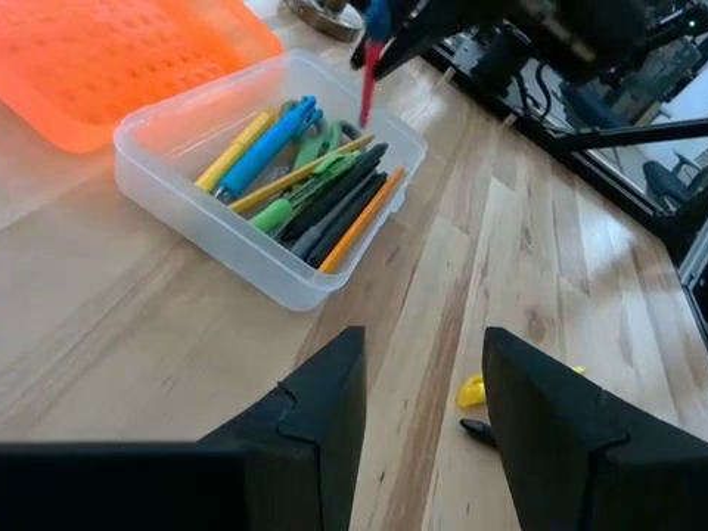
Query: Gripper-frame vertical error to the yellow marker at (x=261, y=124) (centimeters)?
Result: 3.7 cm up.
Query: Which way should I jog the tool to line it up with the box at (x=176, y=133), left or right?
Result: Left.
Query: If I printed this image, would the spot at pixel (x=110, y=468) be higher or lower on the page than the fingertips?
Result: Lower.
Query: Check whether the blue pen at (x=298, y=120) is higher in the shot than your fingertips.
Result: Yes.
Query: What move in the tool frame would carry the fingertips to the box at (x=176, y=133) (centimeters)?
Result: 13.4 cm left, 3.6 cm up, 18.9 cm forward.
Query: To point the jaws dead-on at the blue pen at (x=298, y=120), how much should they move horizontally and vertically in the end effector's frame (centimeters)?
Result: 7.4 cm left, 4.0 cm up.
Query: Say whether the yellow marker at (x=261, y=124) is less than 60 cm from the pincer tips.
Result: Yes.
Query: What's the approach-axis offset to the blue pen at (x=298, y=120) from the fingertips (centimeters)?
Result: 25.5 cm.
